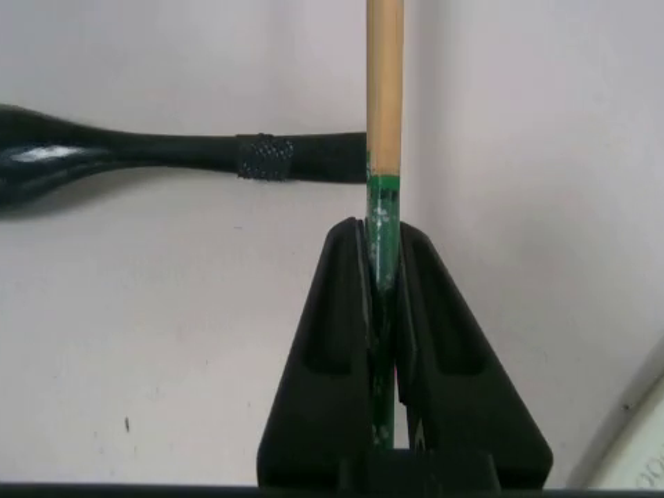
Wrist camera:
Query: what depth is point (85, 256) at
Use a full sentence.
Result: Point (85, 256) sits 6.2 inches from the camera.
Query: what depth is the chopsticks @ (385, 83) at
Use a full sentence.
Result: The chopsticks @ (385, 83) sits 3.9 inches from the camera.
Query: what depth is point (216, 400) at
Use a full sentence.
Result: Point (216, 400) sits 6.2 inches from the camera.
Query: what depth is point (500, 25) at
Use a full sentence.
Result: Point (500, 25) sits 7.1 inches from the camera.
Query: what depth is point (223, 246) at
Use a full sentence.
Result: Point (223, 246) sits 6.4 inches from the camera.
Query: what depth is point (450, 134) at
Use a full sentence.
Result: Point (450, 134) sits 6.8 inches from the camera.
